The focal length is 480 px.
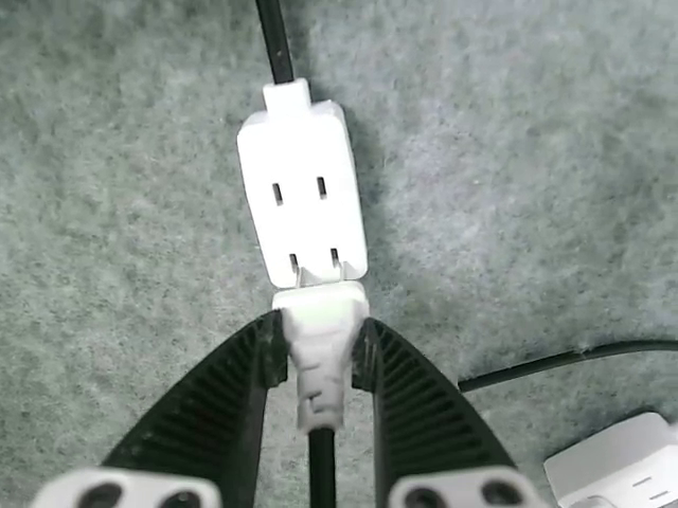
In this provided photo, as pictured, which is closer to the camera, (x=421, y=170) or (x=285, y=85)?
(x=285, y=85)

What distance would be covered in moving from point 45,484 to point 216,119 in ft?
0.603

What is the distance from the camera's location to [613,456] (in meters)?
0.174

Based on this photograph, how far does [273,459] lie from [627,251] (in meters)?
0.155

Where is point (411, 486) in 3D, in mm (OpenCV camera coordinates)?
(10, 36, 74)

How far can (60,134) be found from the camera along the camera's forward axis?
0.460ft

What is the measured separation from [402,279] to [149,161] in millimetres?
87

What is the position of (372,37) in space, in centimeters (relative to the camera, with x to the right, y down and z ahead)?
(0.7, -5.7, 12.6)

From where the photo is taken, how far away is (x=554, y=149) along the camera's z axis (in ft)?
0.453

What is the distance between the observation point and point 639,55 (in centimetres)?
12.7

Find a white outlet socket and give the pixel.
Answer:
(302, 195)

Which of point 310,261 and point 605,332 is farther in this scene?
point 605,332

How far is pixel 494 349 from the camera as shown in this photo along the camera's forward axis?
171 millimetres

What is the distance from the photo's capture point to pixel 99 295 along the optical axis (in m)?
0.165

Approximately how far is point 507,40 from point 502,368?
110mm

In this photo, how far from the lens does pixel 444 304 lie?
6.40 inches

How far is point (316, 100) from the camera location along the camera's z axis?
134 mm

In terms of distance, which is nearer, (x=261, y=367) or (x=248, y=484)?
(x=248, y=484)
